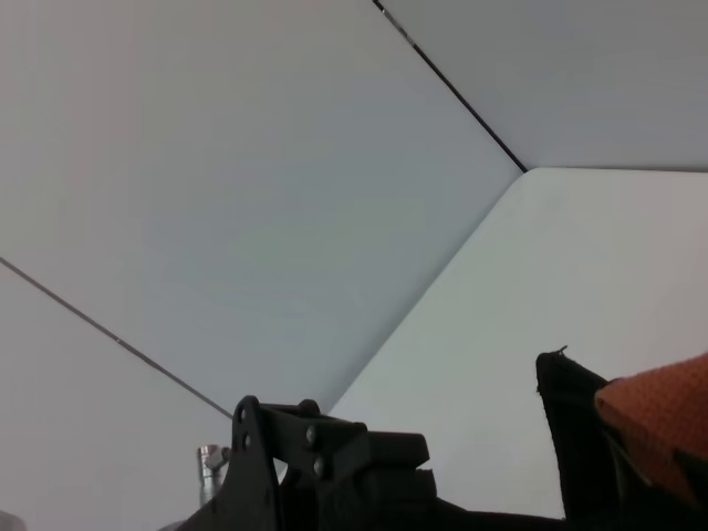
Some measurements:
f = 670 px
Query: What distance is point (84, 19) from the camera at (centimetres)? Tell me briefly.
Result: 56.3 cm from the camera.
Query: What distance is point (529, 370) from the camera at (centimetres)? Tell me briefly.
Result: 51.6 cm from the camera.
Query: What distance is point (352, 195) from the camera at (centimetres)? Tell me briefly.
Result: 68.3 cm from the camera.
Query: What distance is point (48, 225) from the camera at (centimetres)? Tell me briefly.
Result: 57.8 cm from the camera.
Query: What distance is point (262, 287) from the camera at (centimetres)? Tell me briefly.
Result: 66.5 cm from the camera.
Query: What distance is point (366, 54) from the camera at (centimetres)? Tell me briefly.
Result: 66.1 cm from the camera.
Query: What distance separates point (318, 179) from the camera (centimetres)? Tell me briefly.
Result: Roughly 66.6 cm from the viewpoint.
